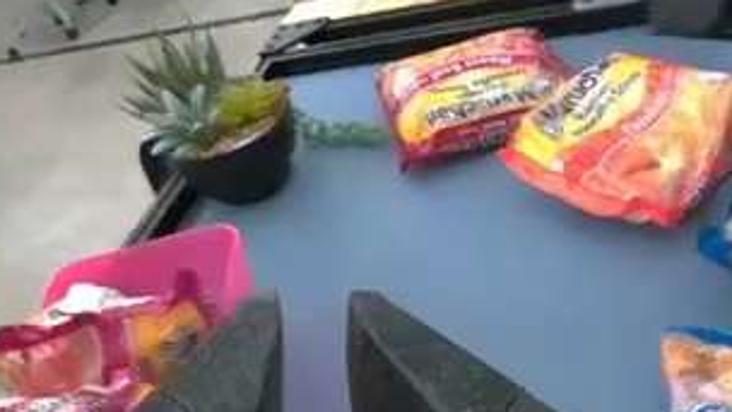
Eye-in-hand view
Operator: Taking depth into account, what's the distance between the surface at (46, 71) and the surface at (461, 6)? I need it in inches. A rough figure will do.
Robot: 135
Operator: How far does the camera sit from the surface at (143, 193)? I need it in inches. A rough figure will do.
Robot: 98
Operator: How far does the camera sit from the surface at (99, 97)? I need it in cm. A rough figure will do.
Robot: 324
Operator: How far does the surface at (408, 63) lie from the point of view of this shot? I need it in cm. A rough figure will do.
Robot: 61
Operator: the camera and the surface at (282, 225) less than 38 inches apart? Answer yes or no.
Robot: yes
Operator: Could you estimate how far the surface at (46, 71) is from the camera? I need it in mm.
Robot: 3695
